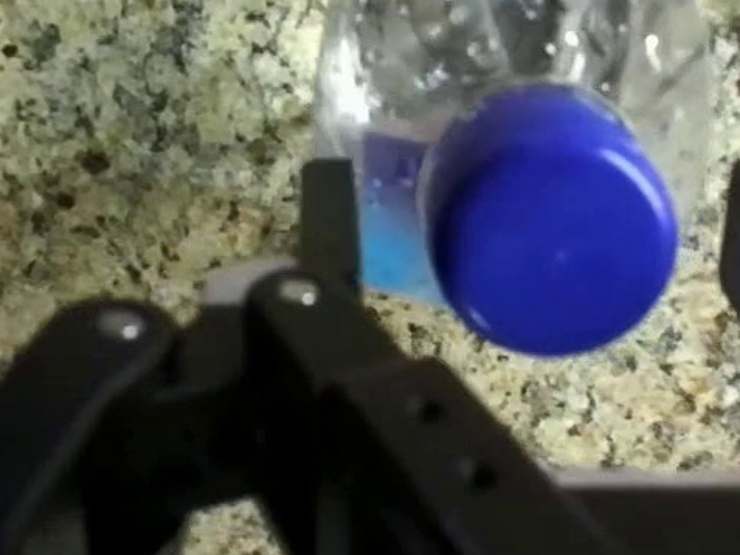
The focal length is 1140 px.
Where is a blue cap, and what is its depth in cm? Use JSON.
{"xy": [549, 217], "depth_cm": 13.3}
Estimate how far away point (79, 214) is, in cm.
32.8
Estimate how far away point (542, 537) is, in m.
0.08
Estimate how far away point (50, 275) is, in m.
0.33
